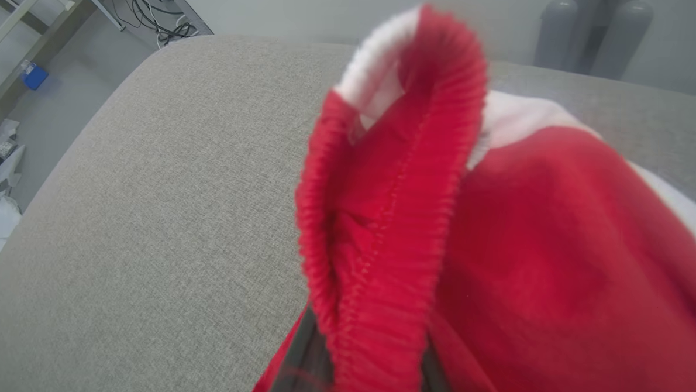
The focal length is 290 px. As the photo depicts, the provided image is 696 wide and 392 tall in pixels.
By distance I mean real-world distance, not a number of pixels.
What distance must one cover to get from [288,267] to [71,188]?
31.2cm

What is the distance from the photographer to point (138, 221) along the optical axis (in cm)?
23.1

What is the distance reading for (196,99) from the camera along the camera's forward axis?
286mm

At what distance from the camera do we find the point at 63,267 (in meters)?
0.25

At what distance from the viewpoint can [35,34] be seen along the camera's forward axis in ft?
5.12

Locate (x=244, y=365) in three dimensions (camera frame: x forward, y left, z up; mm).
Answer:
(142, 53, -86)

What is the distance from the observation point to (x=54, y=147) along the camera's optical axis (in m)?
1.21

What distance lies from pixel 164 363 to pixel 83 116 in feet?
4.89

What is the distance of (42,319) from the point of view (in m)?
0.24

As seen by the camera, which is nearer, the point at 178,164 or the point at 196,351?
the point at 196,351

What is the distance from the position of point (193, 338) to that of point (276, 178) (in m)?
0.11

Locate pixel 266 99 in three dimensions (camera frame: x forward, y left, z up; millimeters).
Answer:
(243, 66, 78)

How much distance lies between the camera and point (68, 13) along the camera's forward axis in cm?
153.4

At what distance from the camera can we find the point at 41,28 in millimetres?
1558

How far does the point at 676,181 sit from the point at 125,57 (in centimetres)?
172.6

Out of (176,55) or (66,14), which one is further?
(66,14)

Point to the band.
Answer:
(393, 228)

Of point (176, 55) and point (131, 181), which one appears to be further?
point (176, 55)
